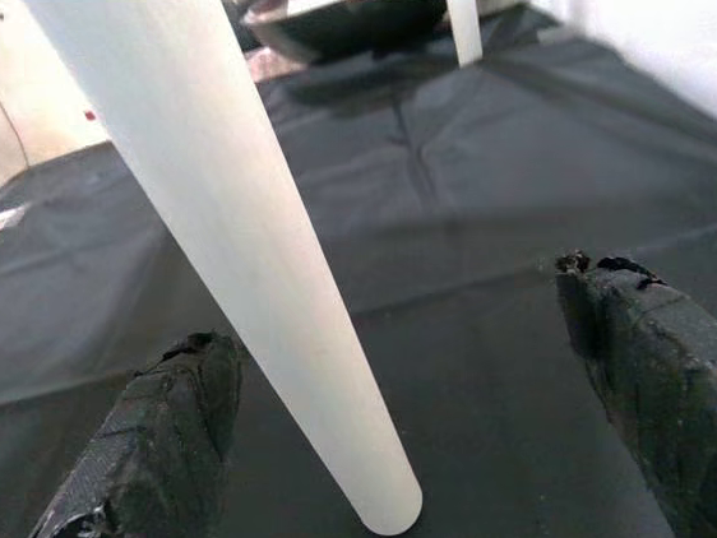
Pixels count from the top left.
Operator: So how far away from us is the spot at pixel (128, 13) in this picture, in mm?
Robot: 88
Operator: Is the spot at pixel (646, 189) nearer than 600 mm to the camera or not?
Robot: Yes
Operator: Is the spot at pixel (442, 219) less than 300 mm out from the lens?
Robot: No
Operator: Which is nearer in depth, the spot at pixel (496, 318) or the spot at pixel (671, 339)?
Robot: spot at pixel (671, 339)
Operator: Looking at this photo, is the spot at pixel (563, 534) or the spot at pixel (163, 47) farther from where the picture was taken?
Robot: spot at pixel (563, 534)
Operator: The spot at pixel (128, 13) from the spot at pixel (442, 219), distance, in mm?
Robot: 337
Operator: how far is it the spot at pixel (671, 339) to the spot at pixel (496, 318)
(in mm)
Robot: 236
